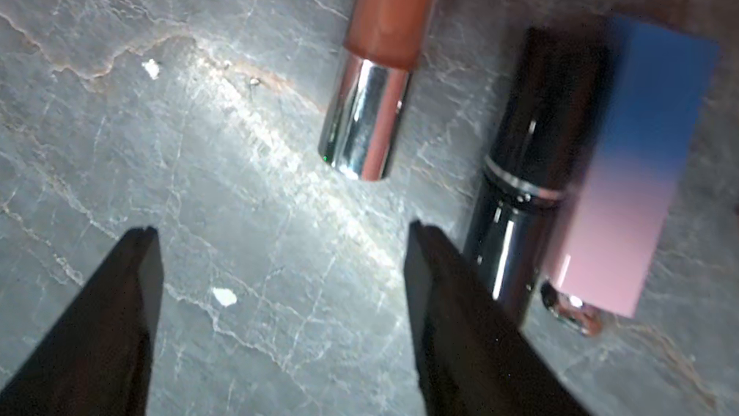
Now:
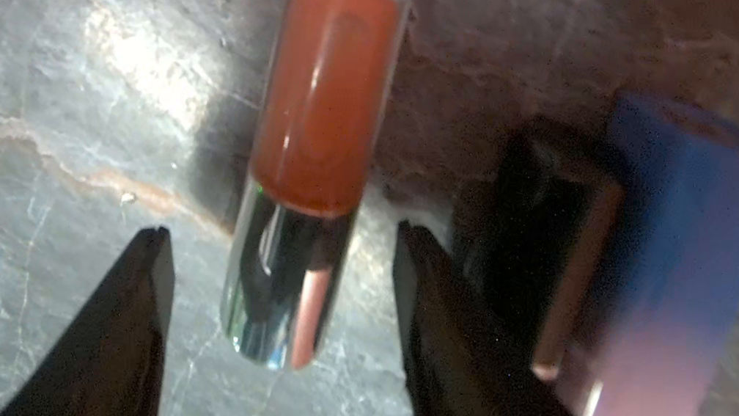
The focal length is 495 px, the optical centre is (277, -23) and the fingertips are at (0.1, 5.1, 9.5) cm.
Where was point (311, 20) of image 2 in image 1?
out of view
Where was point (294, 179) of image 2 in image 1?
[373, 47]
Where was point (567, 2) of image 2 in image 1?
out of view
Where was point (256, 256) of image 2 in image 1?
[342, 106]
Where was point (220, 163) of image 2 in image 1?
[319, 58]
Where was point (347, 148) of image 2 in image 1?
[409, 26]
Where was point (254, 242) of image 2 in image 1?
[343, 91]
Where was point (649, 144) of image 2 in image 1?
[620, 38]
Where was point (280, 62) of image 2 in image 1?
out of view
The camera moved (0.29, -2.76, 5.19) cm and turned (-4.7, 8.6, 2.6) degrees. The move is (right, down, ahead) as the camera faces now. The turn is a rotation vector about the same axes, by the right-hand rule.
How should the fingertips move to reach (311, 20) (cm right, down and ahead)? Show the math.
Match in image 1: out of view, so can't triangulate
Estimated depth ≈ 8.5 cm
Right of the camera = (x - centre x) * depth / focal length = (311 - 277) * 8.5 / 495 = 0.6 cm
Down from the camera = (y - centre y) * depth / focal length = (20 - (-23)) * 8.5 / 495 = 0.7 cm
Offset = (right, down, depth) - fingertips = (0.6, 0.7, 8.5) - (0.1, 5.1, 9.5) = (0.5, -4.4, -1.0) cm
Would the fingertips close on that exact spot? no
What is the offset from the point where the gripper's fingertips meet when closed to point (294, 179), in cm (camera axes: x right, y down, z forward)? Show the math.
Match in image 1: (373, 47)
Lens distortion: small
With the camera's turn undone = (373, 47) rotated by (4.7, -8.6, -2.6) degrees = (299, 2)
Parallax in y = 2 - 179 = -177 px
Pixels from centre = 2 - (-23) = 25 px
Depth = (focal length * move down - pixels from centre * move ahead) / parallax = (495 * (-2.76) - 25 * 5.19) / (-177) = (-1366.2 - 129.75) / (-177) = -1495.95 / (-177) = 8.5 cm
Right of the camera ≈ 0.3 cm
Down from the camera ≈ 3.2 cm
Offset = (right, down, depth) - fingertips = (0.3, 3.2, 8.5) - (0.1, 5.1, 9.5) = (0.2, -1.9, -1.0) cm
Would the fingertips close on that exact spot? no
